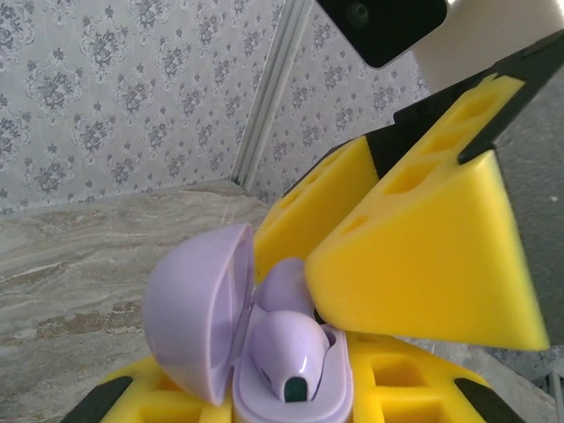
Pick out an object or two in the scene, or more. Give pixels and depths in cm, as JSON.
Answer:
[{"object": "earbuds", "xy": [286, 357], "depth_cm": 5.6}]

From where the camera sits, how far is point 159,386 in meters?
0.064

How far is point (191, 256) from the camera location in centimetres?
6.1

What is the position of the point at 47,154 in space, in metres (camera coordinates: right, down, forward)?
(-0.330, -0.081, 0.484)

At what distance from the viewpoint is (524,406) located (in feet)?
1.603

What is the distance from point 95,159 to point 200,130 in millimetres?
218

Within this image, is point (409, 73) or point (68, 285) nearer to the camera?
point (68, 285)

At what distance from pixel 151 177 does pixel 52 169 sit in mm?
180

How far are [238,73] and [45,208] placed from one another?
1.414ft

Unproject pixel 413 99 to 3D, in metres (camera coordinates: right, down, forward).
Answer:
(0.242, -0.204, 0.624)

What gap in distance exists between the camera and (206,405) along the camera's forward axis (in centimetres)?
5.8

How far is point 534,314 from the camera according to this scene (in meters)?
0.061

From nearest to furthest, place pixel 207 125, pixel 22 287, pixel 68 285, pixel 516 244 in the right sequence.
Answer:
1. pixel 516 244
2. pixel 22 287
3. pixel 68 285
4. pixel 207 125

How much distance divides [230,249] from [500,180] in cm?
4.8

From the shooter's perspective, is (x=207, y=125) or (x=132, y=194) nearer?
(x=132, y=194)

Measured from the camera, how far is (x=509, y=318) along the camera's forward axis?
61 millimetres

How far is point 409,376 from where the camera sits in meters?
0.069

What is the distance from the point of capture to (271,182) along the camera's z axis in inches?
33.17
